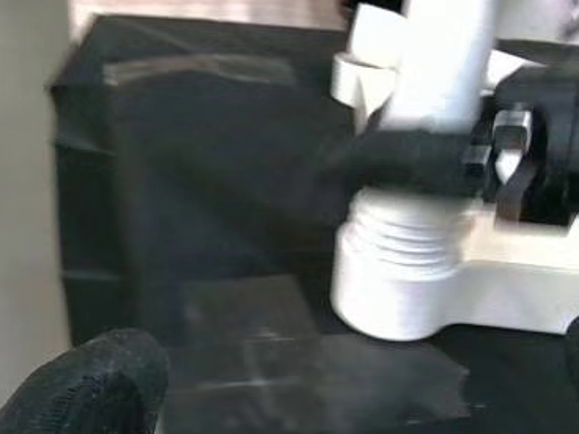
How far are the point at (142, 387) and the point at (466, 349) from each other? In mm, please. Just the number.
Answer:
223
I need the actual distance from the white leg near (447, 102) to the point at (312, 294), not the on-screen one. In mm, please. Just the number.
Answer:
121
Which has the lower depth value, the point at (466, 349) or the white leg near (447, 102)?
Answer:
white leg near (447, 102)
